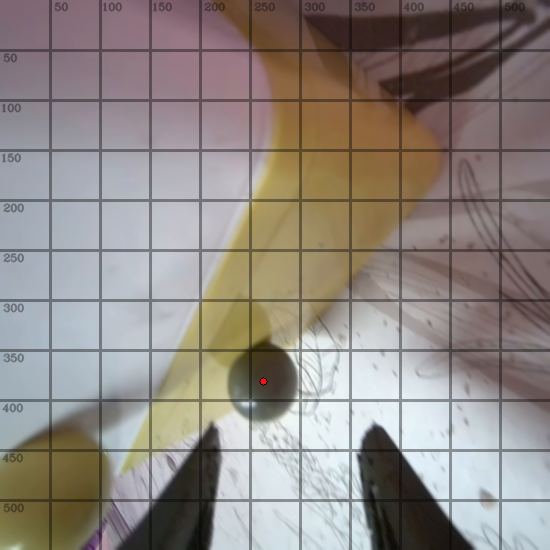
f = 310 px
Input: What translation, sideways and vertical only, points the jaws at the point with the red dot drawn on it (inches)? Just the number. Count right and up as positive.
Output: [-0.5, 0.1]
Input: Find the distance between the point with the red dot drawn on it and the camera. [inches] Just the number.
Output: 4.5
